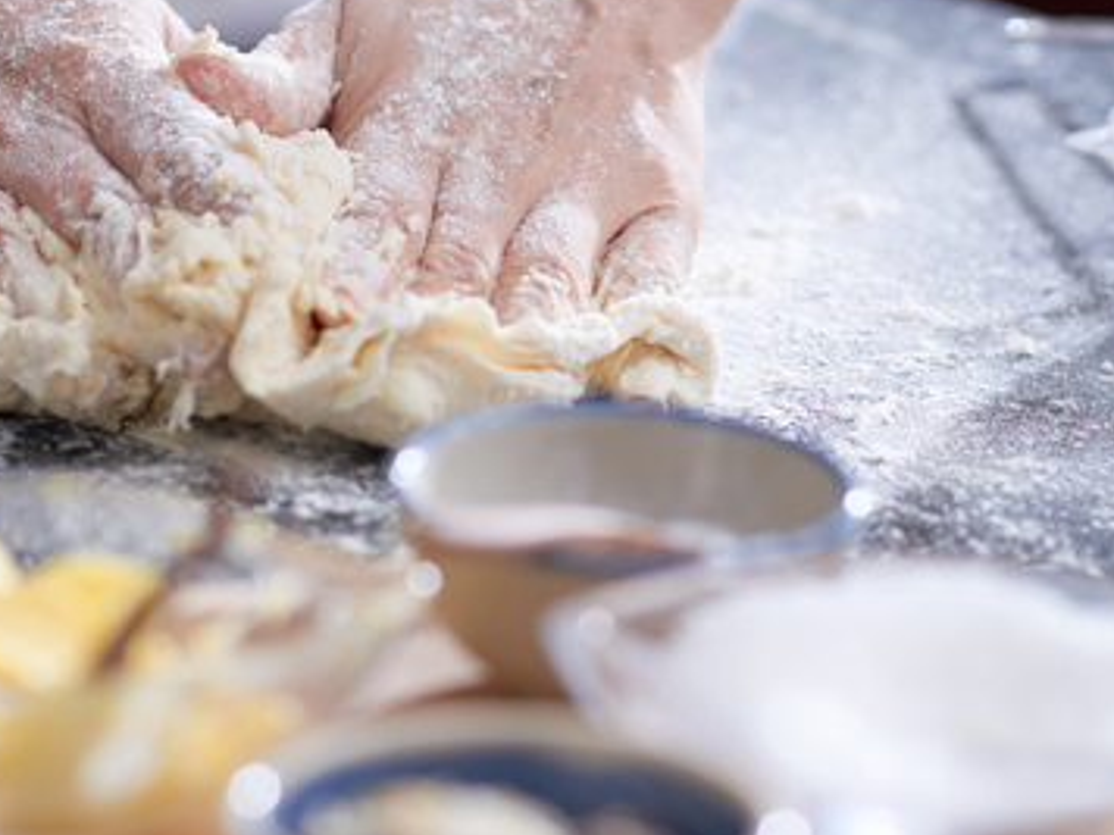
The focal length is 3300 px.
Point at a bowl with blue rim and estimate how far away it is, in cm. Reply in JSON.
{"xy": [605, 514], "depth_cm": 76.2}
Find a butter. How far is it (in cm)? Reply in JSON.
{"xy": [10, 680], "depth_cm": 69.0}
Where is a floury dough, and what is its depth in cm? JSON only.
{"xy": [245, 326], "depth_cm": 93.3}
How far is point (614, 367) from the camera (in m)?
0.967
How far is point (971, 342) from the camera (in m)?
1.033
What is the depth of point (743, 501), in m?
0.769
